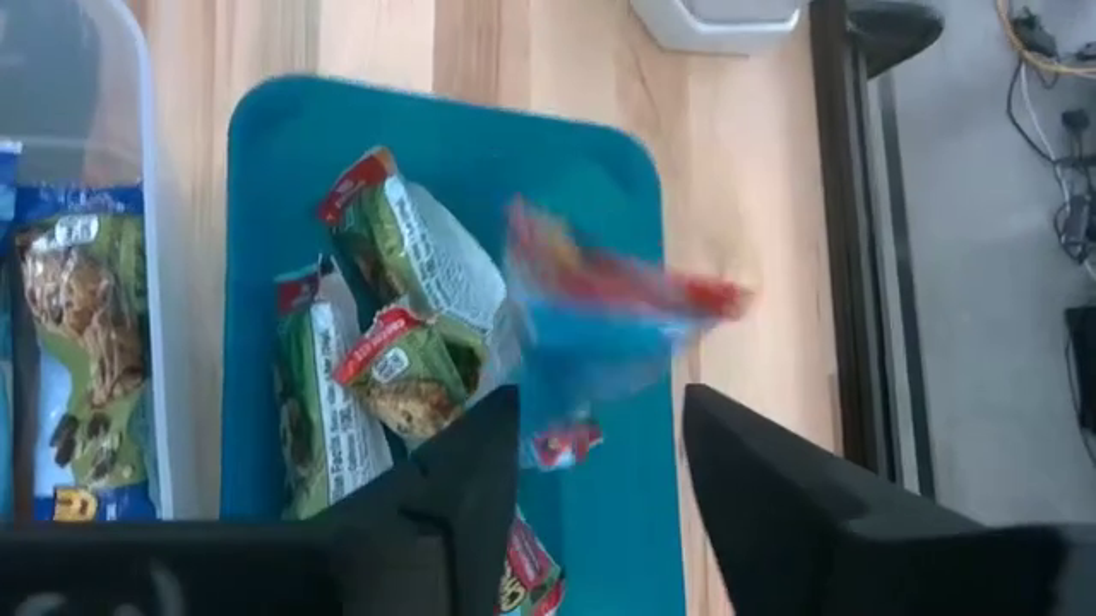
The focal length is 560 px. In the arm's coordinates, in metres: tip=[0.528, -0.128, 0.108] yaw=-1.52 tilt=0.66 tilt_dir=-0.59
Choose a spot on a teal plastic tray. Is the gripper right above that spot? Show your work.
Teal plastic tray: pixel (603, 204)
Going straight down, the gripper lands at: (447, 401)
Error right in the image ≈ 0.047 m
Error up in the image ≈ 0.072 m
Image right, in the arm's axes = (cos(yaw), sin(yaw)) = (cos(-1.52), sin(-1.52)) = (0.051, -0.999)
Image up, in the arm's axes = (-sin(yaw), cos(yaw)) = (0.999, 0.051)
Move = error right · image right + error up · image up = 0.047 · (0.051, -0.999) + 0.072 · (0.999, 0.051) = (0.074, -0.043) m
Target = tip + move = (0.528, -0.128) + (0.074, -0.043) = (0.602, -0.171) m
Length of the move = √(0.074² + (-0.043)²) = 0.086 m
Lined up (within 0.02 m)? 0.086 ≥ 0.02, so no
